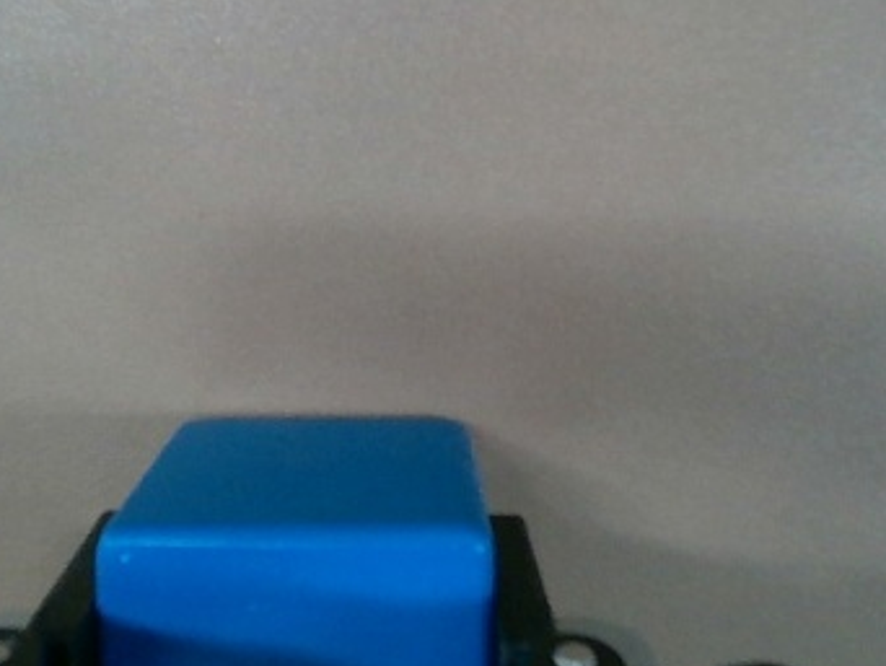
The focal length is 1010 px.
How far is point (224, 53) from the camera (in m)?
0.17
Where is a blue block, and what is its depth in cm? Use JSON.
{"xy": [294, 571], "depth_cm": 12.4}
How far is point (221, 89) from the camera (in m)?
0.17
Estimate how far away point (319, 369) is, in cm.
17.1
